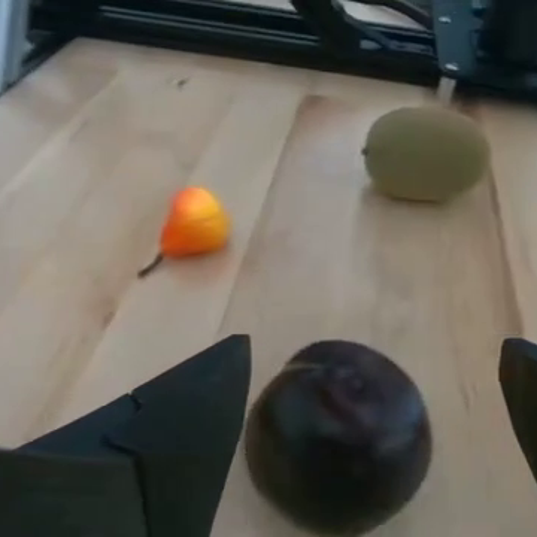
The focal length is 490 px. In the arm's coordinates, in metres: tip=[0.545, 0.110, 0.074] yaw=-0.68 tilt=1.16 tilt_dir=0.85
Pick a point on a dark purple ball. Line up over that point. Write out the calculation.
Dark purple ball: at (340, 418)
Spot straight below the gripper: (368, 420)
Offset right in the image ≈ -0.008 m
Offset up in the image ≈ 0.000 m
Image right, in the arm's axes = (cos(yaw), sin(yaw)) = (cos(-0.68), sin(-0.68)) = (0.778, -0.629)
Image up, in the arm's axes = (-sin(yaw), cos(yaw)) = (0.629, 0.778)
Move = offset right * image right + offset up * image up = -0.008 * (0.778, -0.629) + 0.000 * (0.629, 0.778) = (-0.006, 0.005) m
Target = tip + move = (0.545, 0.110) + (-0.006, 0.005) = (0.539, 0.115) m
Distance to move = sqrt((-0.006)^2 + 0.005^2) = 0.008 m
Lined up before moving (within 0.02 m)? 0.008 < 0.02, so yes
